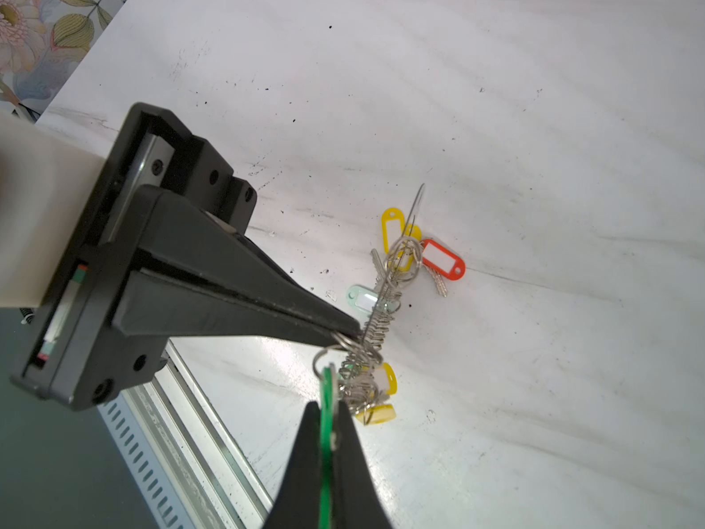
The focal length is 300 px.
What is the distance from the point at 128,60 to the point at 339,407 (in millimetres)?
541

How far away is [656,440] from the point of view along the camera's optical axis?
263 mm

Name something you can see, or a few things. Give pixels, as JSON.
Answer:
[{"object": "keyring", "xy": [408, 220]}]

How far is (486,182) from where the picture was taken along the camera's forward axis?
11.72 inches

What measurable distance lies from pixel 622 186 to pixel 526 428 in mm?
211

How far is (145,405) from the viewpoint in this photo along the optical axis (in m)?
0.337

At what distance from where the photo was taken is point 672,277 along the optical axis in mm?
270

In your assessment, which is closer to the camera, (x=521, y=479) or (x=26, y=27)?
(x=521, y=479)

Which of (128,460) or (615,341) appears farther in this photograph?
(128,460)

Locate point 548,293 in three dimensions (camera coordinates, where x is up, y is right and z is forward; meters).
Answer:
(-0.023, 0.169, 0.282)

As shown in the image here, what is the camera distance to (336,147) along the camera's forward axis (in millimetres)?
325

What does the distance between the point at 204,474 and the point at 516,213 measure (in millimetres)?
406

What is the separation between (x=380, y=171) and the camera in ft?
1.034

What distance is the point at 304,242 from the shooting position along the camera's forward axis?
1.058 feet

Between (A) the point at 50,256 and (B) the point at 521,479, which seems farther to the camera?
(B) the point at 521,479

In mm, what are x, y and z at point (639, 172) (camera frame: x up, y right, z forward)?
(74, 242, 279)

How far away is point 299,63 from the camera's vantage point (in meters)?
0.342
